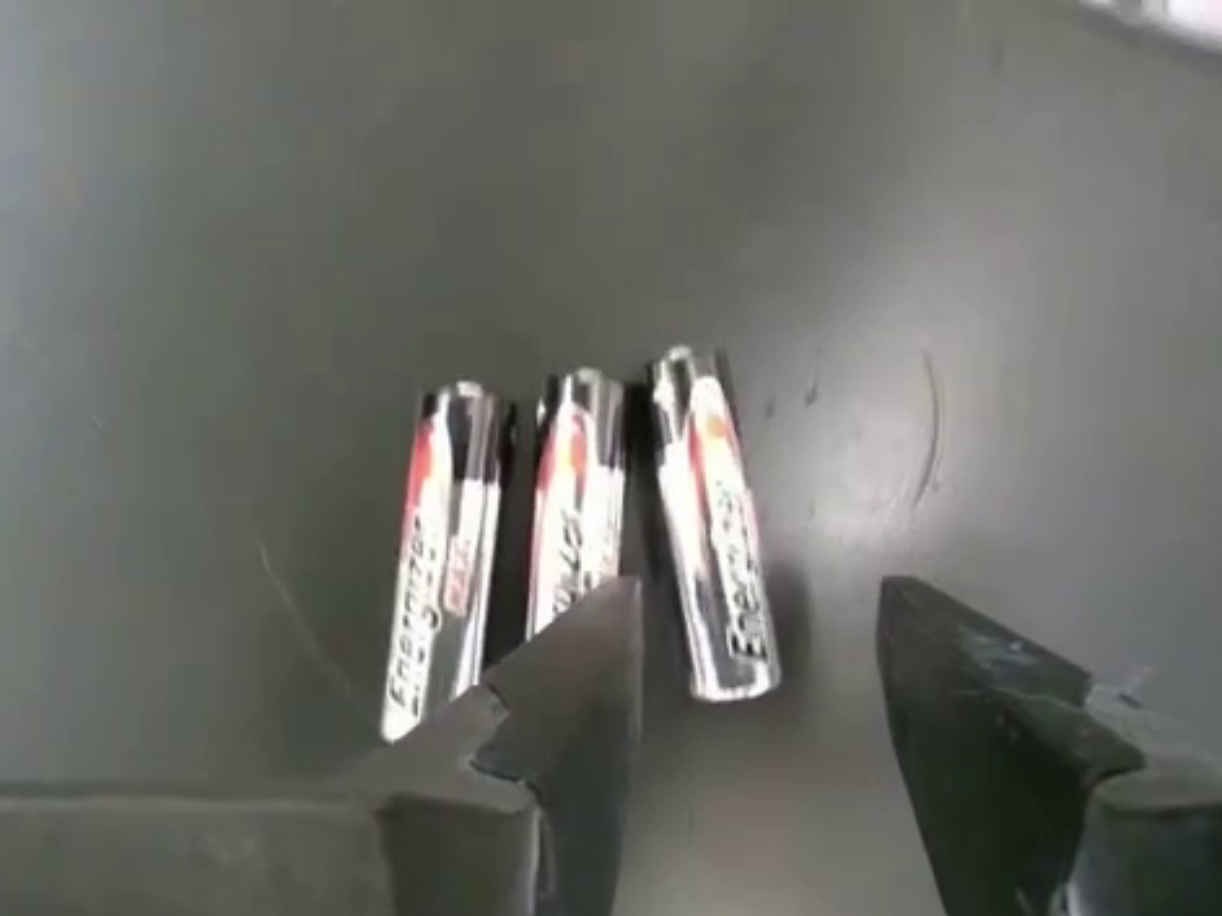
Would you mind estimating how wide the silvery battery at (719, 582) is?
1.3 centimetres

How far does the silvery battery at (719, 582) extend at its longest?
5.3 centimetres

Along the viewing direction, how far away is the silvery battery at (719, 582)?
12.4 centimetres

